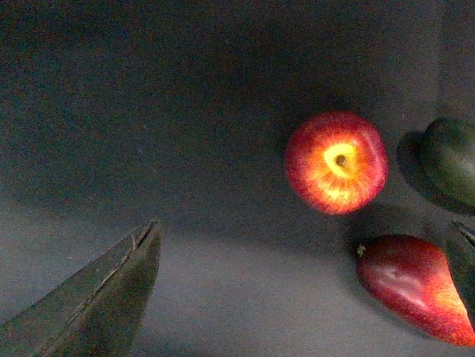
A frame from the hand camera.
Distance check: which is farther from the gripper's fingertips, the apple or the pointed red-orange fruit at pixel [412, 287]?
the pointed red-orange fruit
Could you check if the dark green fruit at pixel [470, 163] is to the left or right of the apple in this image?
right
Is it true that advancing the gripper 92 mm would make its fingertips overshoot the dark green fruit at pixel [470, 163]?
no
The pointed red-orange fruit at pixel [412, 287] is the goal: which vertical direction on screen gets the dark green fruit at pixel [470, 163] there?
down
